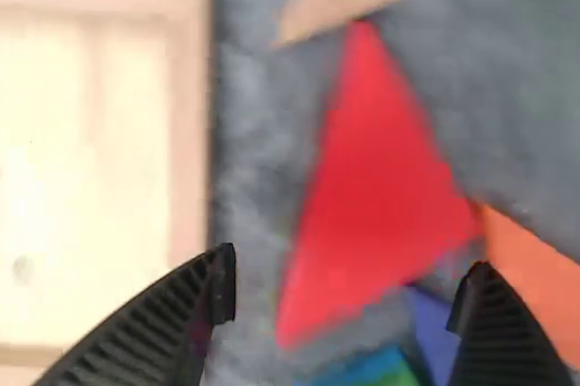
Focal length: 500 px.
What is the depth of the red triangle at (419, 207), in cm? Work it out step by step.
Actual size: about 4.7 cm
Opposite edges: (314, 181), (478, 222)
Size in pixels = sqrt((478 - 314)^2 + (222 - 181)^2) = 169 px
Depth = focal length * actual size / size in pixels = 500 * 4.7 / 169 = 13.9 cm
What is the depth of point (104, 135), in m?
0.14
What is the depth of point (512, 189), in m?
0.14
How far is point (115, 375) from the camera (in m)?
0.08
